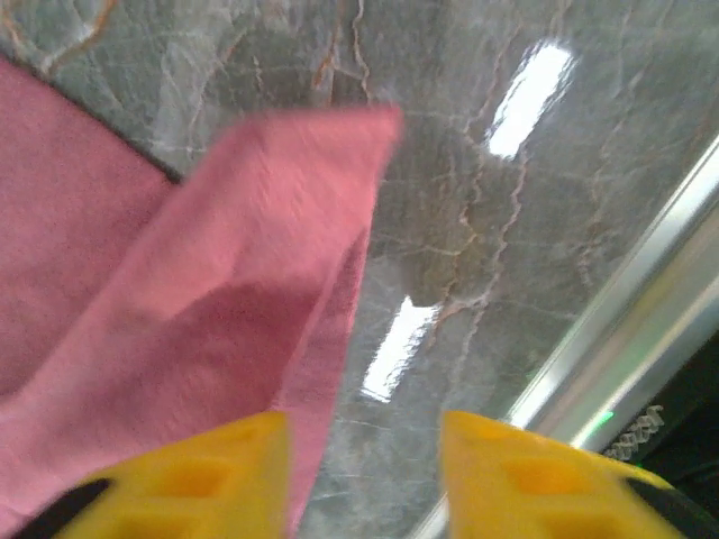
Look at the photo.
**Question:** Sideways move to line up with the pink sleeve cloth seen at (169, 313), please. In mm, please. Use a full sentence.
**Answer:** The left/right displacement of the pink sleeve cloth seen at (169, 313) relative to the tool tip is 45 millimetres to the left.

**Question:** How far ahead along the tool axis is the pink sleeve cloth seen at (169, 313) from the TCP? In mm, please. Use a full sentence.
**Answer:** The approach-axis offset between the TCP and the pink sleeve cloth seen at (169, 313) is 18 millimetres.

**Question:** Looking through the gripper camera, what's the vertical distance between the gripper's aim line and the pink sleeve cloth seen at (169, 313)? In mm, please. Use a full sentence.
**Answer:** The TCP, moving up or down in the tool frame to center on the pink sleeve cloth seen at (169, 313), needs to go 18 millimetres up.

